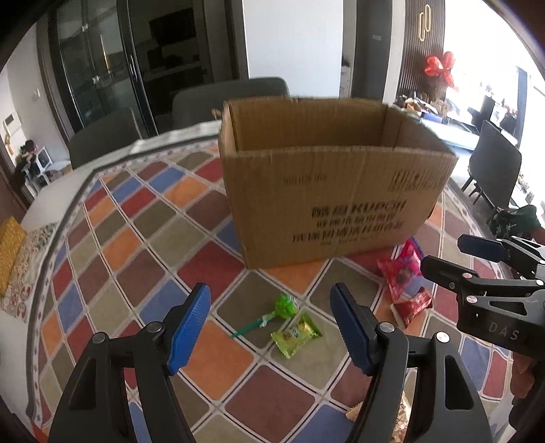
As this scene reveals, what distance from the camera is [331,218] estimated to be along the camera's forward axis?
180mm

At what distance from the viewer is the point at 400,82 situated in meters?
1.548

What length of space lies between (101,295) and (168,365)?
0.266 meters

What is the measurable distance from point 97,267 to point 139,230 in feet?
0.319

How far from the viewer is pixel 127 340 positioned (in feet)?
0.211

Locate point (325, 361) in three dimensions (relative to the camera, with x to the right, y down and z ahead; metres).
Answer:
(0.055, 0.128, 0.173)

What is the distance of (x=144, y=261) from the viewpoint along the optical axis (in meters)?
0.253

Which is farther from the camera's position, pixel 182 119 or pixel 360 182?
pixel 182 119

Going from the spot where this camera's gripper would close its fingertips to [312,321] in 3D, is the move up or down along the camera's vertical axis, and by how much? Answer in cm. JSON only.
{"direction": "down", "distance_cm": 5.8}

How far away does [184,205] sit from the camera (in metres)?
0.317

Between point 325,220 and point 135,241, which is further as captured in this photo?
point 135,241

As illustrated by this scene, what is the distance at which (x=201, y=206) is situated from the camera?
31.3 cm

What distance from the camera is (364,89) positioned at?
2414 millimetres

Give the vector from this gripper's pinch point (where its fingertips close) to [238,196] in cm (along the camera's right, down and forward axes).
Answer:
(-2.2, -6.0, 1.7)

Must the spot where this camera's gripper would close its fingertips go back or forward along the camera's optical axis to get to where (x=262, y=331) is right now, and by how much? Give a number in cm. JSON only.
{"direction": "forward", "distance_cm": 6.7}

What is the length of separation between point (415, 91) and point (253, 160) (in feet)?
8.841

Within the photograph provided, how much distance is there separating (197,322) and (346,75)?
3.657 m

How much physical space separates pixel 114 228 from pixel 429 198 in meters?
0.463

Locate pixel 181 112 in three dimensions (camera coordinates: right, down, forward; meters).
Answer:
(-0.265, -0.359, 0.515)

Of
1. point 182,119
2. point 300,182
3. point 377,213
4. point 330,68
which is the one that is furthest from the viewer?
point 330,68

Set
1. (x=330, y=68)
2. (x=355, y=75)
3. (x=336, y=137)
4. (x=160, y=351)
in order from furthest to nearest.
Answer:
(x=355, y=75) → (x=330, y=68) → (x=336, y=137) → (x=160, y=351)

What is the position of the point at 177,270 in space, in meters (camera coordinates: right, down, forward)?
(-0.117, 0.049, 0.245)

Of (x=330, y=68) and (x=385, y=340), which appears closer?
(x=385, y=340)

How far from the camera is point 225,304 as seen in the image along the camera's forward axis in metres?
0.217

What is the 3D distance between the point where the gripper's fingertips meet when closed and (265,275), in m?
0.108

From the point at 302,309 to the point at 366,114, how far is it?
264 mm

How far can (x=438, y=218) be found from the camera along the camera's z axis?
0.275 m
